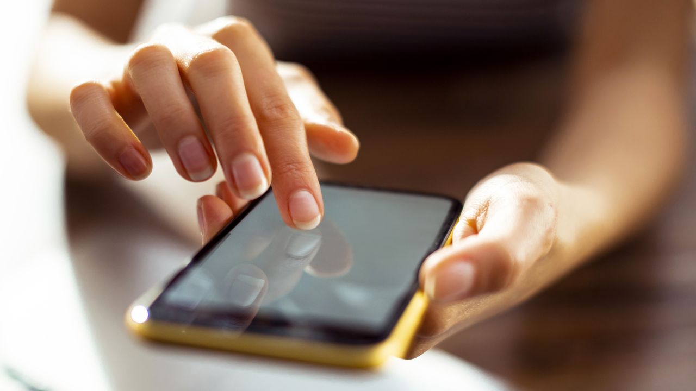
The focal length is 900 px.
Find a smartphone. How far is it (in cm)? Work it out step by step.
Location: (307, 280)
Edge pixels: (129, 325), (449, 239)
Apparent size = sqrt((449 - 129)^2 + (325 - 239)^2) = 331 px
Actual size ≈ 9.0 cm
Distance from the camera = focal length * actual size / apparent size = 900 * 9.0 / 331 = 24.5 cm
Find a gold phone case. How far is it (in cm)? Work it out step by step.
Location: (284, 344)
Edge pixels: (128, 328), (412, 339)
Apparent size = sqrt((412 - 128)^2 + (339 - 328)^2) = 284 px
Actual size ≈ 7.0 cm
Distance from the camera = focal length * actual size / apparent size = 900 * 7.0 / 284 = 22.2 cm
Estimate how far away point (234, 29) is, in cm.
31.7
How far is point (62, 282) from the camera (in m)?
0.343
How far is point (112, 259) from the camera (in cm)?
35.4
